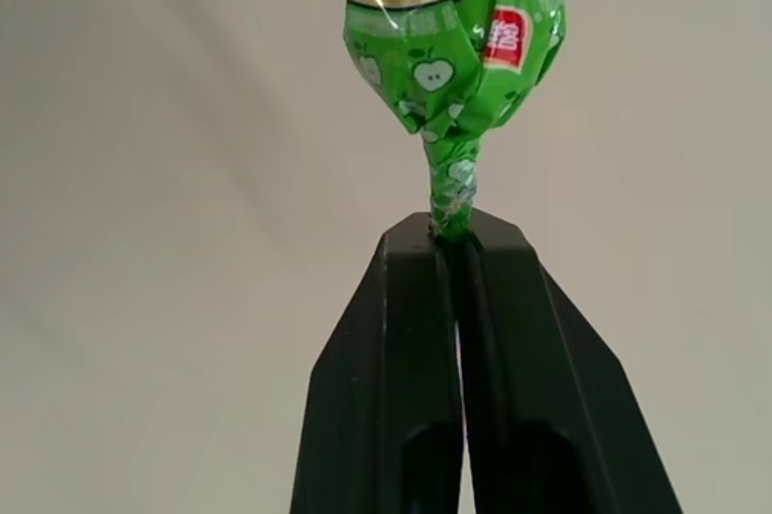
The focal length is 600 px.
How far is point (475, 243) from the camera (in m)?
0.08
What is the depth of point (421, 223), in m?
0.09
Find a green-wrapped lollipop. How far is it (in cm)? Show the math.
Pixel: (455, 20)
Opposite edges: (345, 5), (523, 99)
Size in the image = √((523 − 345)² + (99 − 5)²) = 201 px
Real size ≈ 2.7 cm
Distance from the camera = focal length × real size ÷ size in the image = 600 × 2.7 ÷ 201 = 8.1 cm
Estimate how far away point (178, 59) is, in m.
0.19
